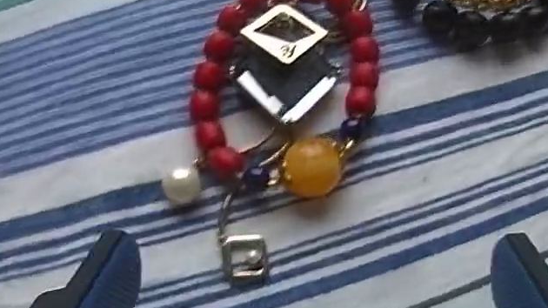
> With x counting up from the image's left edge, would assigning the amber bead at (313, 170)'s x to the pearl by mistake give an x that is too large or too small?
too large
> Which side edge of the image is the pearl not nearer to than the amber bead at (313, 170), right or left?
right
